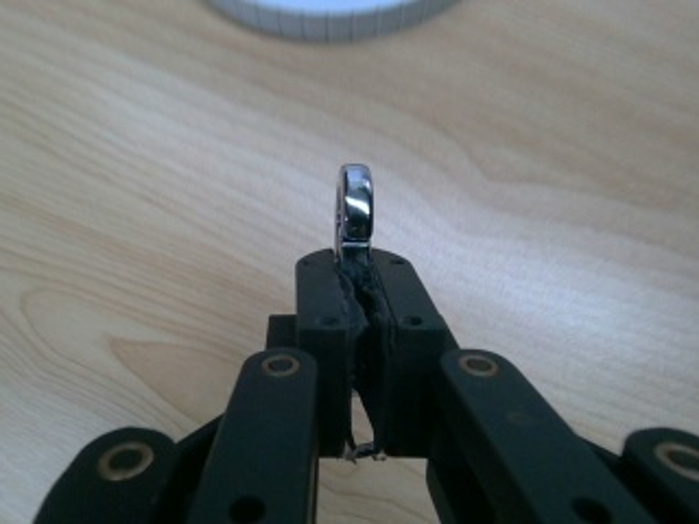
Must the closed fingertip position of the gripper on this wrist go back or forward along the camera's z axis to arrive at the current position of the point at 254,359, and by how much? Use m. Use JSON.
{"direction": "back", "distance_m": 0.038}

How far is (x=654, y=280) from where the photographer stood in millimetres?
183

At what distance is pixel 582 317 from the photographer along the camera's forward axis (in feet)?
0.59

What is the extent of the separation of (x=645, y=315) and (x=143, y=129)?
20.8 cm

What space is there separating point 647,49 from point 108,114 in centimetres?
22.7

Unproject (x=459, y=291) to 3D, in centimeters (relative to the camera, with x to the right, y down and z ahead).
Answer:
(4.1, 1.1, 18.1)

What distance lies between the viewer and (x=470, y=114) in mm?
197

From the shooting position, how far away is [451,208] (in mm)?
188

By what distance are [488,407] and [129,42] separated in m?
0.21

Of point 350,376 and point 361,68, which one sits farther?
point 361,68

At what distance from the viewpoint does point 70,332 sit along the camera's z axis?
6.86 inches

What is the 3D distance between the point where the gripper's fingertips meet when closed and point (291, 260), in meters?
0.07

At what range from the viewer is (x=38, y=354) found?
0.565ft

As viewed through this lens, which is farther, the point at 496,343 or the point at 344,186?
the point at 496,343

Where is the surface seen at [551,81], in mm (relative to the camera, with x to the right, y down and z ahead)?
(82, -74, 200)

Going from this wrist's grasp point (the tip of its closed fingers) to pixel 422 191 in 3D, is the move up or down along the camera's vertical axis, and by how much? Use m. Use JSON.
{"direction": "up", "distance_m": 0.034}

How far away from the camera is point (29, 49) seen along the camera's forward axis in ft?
0.66

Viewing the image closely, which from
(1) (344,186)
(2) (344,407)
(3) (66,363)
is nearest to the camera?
(2) (344,407)

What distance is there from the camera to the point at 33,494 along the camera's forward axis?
16.1 cm

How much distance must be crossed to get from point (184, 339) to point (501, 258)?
4.84 inches

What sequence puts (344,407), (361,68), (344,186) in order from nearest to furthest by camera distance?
(344,407), (344,186), (361,68)

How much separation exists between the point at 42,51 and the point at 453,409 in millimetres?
234

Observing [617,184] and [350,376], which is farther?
[617,184]

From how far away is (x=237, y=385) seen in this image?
0.07 m

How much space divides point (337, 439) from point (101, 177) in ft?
0.53

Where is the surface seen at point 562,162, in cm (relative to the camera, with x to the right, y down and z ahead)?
(8.3, -3.9, 19.3)

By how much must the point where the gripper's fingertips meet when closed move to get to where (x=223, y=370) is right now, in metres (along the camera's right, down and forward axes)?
(-0.046, 0.034, 0.060)
